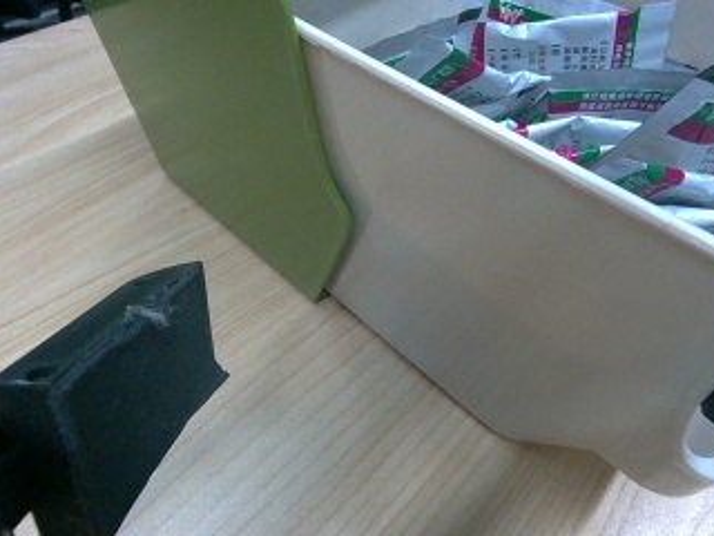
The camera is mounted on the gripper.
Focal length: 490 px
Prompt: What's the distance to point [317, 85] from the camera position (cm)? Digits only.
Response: 11.3

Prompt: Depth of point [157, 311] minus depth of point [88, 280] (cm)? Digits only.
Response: -14.4

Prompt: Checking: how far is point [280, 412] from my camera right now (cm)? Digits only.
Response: 17.3

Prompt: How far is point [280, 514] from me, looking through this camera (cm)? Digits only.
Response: 15.2

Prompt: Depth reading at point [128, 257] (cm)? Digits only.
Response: 22.5

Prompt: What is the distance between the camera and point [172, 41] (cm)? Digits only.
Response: 15.1

